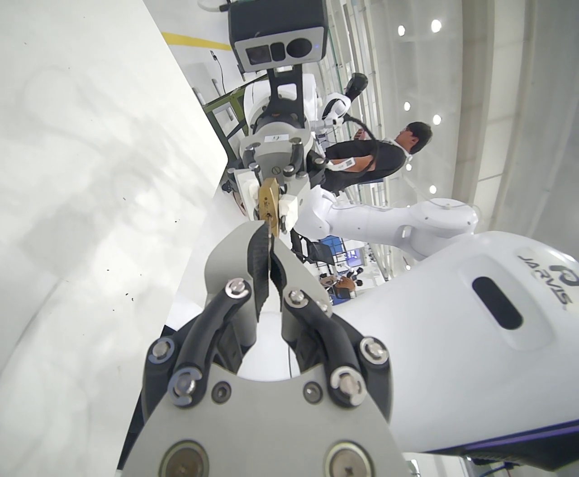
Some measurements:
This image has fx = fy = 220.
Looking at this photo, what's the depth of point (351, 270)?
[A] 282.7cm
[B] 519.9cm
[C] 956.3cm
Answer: B
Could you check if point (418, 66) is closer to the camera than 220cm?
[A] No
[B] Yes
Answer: A
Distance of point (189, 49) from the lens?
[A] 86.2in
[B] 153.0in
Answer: A
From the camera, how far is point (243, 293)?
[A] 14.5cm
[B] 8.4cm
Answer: B
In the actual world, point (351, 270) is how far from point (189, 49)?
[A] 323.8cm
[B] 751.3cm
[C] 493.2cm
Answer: C
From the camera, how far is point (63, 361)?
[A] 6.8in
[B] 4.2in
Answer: A
